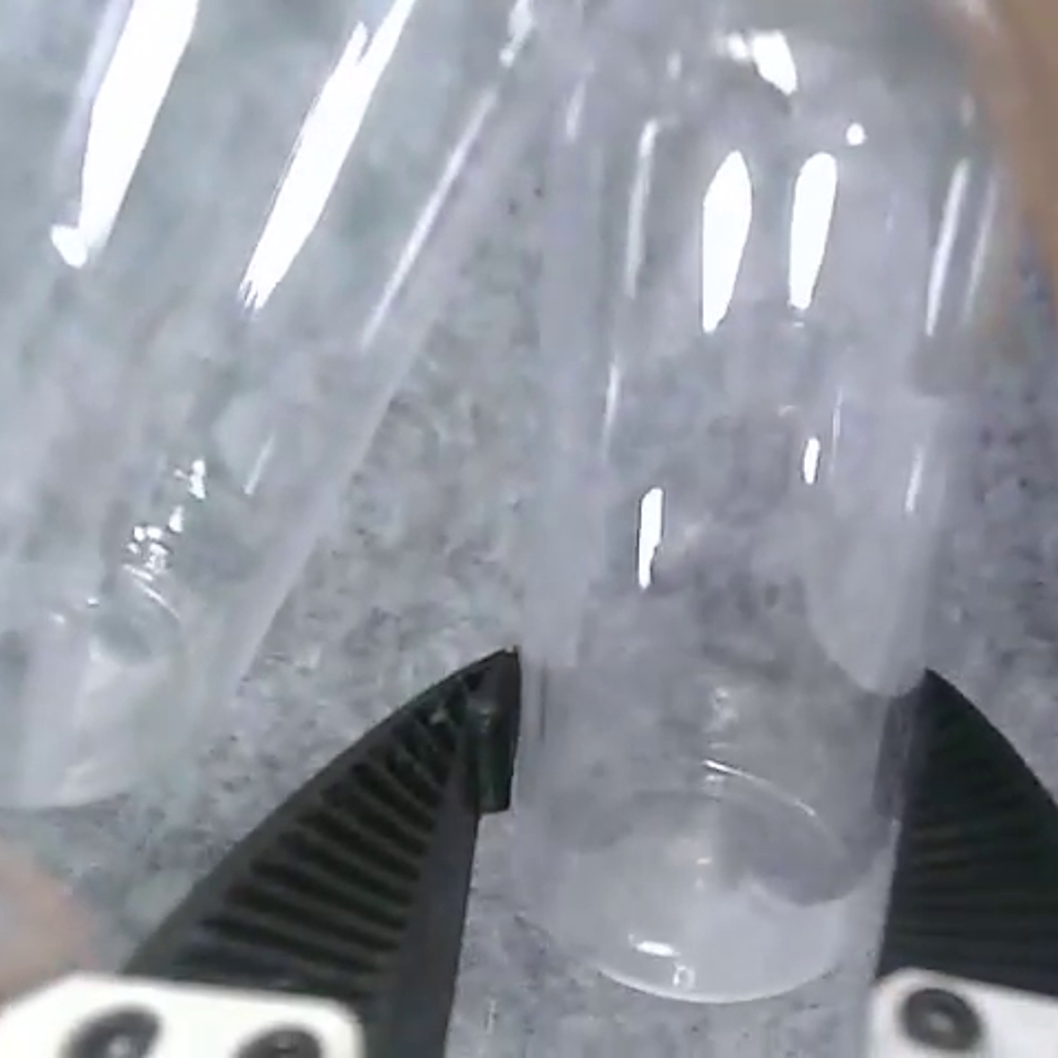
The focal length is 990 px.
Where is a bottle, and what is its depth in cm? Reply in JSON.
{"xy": [774, 197], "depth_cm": 10.5}
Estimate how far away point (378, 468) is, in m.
0.13
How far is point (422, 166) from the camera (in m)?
0.11
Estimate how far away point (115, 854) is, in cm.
14.9
